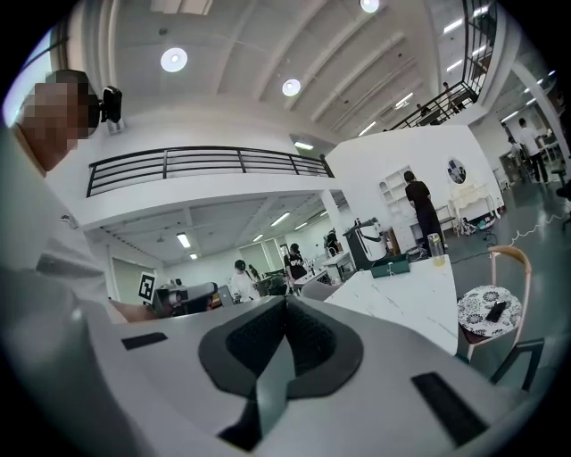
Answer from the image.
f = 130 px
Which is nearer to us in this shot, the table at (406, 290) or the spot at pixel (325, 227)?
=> The table at (406, 290).
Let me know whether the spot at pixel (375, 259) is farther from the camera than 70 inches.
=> Yes.
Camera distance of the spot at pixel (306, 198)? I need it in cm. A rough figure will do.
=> 445 centimeters.
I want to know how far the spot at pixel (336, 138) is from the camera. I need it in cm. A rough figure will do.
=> 566 centimeters.
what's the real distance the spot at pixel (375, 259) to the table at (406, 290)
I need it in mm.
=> 2352 millimeters.
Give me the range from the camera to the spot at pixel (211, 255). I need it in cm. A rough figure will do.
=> 578 centimeters.
